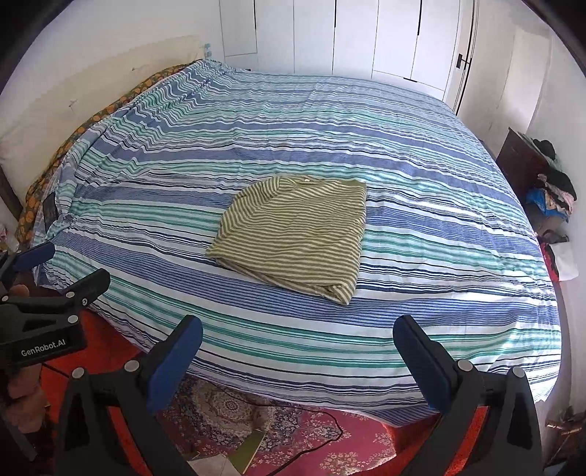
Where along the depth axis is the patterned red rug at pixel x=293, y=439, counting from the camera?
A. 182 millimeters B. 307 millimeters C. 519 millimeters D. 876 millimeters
C
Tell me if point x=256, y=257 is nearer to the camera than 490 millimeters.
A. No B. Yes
B
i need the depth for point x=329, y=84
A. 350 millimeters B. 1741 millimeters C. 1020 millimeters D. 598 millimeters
C
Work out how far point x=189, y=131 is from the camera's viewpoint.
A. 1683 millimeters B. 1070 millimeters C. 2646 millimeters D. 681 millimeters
D
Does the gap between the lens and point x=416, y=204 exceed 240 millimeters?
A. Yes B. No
A
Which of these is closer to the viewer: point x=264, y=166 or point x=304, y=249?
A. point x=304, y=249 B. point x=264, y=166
A
